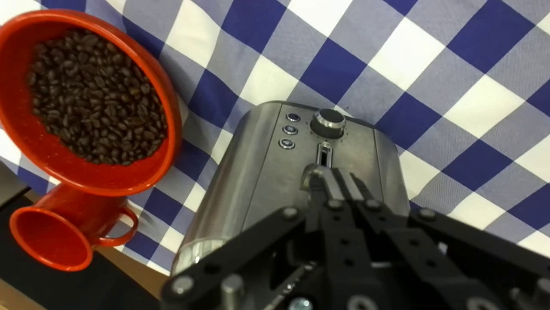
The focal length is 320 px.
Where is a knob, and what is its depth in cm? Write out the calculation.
Pixel: (328, 124)
Edge pixels: (312, 119), (344, 127)
Size in the image = √((344 − 312)² + (127 − 119)²) = 33 px
Actual size ≈ 2.5 cm
Depth = focal length × actual size ÷ size in the image = 320 × 2.5 ÷ 33 = 24.2 cm
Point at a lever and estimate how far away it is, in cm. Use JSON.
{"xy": [325, 154], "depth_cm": 23.0}
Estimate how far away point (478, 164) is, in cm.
29.1
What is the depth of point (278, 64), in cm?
27.9
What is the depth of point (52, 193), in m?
0.34
